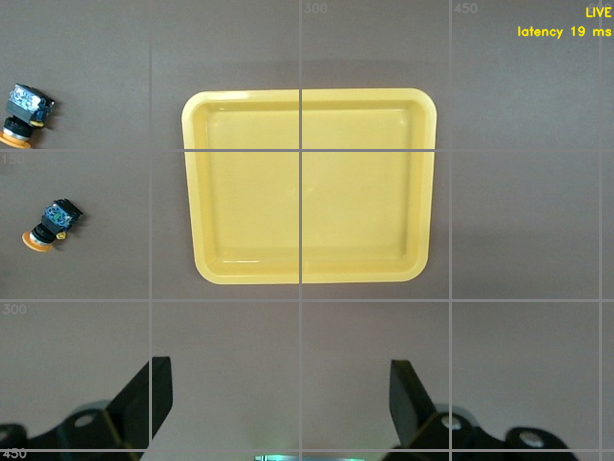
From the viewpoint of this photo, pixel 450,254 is fifty-six centimetres away.
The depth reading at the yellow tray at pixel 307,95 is forty-eight centimetres.
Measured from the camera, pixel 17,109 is forty-eight centimetres away.
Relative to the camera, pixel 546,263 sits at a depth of fifty-six centimetres.
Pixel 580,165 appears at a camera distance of fifty-two centimetres.
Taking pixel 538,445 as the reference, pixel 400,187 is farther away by forty-four centimetres.
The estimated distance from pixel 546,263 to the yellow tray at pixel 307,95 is forty-three centimetres.
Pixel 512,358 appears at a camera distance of sixty centimetres.
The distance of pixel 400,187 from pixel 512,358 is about thirty-four centimetres.
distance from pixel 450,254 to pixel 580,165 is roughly twenty-two centimetres
